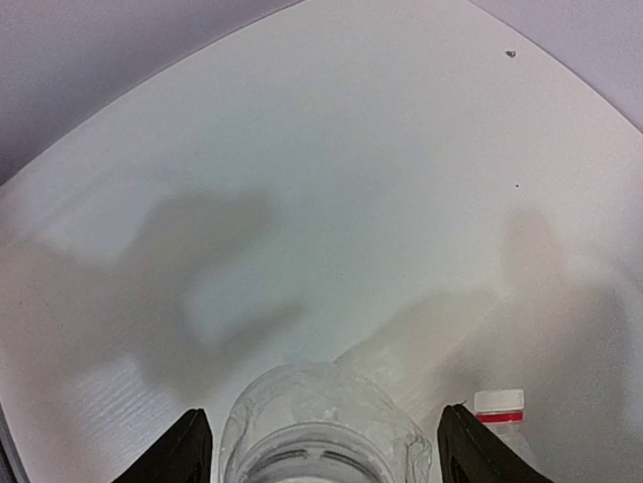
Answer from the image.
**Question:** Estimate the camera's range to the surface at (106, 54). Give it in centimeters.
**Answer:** About 38.4 centimeters

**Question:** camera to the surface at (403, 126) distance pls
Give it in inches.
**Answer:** About 13.2 inches

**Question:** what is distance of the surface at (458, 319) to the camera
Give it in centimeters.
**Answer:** About 26.1 centimeters

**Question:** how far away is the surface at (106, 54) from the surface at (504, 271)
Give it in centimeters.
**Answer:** About 49.1 centimeters

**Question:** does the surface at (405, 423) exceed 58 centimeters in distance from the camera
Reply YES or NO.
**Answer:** NO

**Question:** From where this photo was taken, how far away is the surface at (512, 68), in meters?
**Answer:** About 0.365 meters

